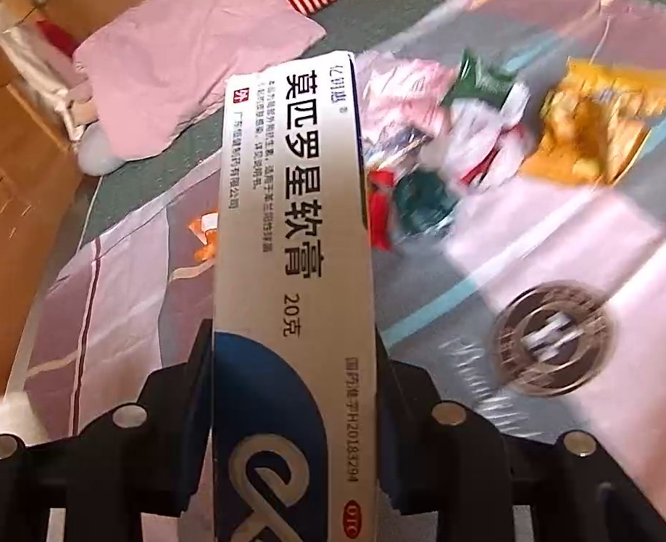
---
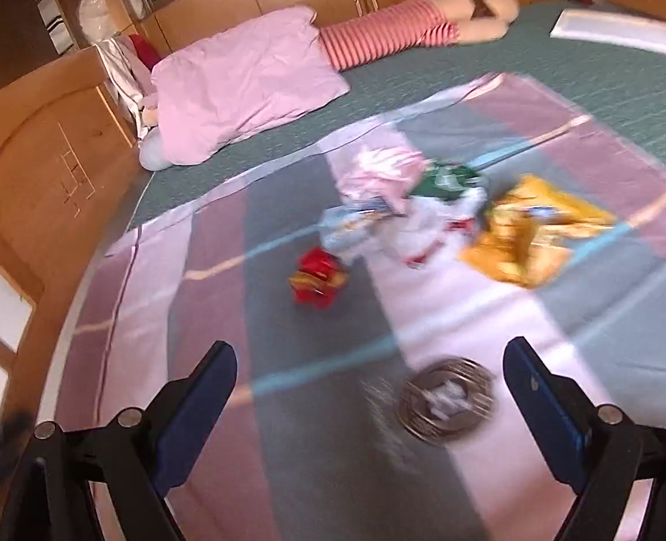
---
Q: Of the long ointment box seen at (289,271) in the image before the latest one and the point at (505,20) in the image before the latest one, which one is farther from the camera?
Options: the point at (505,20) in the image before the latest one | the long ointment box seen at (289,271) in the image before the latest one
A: the point at (505,20) in the image before the latest one
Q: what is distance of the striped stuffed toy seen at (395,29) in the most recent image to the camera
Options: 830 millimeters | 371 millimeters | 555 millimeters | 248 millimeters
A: 830 millimeters
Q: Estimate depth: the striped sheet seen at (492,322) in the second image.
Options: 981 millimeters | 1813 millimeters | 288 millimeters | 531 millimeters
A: 288 millimeters
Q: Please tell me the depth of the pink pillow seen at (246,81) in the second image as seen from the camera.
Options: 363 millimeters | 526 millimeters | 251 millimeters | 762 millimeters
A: 762 millimeters
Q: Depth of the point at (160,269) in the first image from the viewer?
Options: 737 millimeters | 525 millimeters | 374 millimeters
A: 525 millimeters
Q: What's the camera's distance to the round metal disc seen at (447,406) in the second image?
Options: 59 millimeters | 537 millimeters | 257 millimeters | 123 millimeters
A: 257 millimeters
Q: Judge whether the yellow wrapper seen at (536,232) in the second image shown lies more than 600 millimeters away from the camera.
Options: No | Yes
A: No
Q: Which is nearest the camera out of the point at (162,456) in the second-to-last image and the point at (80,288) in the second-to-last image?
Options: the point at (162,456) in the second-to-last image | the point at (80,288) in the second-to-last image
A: the point at (162,456) in the second-to-last image
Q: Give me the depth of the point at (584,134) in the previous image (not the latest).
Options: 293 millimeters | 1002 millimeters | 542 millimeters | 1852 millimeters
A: 293 millimeters
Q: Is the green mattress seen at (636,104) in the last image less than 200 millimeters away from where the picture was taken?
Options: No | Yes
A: No
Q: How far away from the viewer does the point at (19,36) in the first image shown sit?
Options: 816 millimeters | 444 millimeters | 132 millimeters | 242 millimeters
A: 816 millimeters
